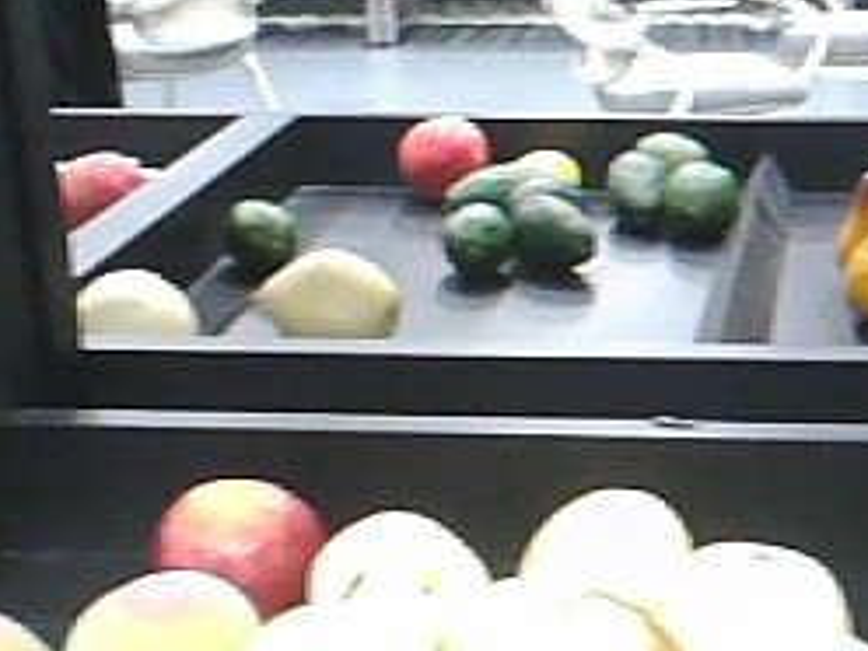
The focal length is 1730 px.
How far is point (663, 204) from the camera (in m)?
1.464
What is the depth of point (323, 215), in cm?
155.2
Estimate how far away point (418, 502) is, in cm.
86.6
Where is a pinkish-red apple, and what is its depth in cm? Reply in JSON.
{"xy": [442, 148], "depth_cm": 156.4}
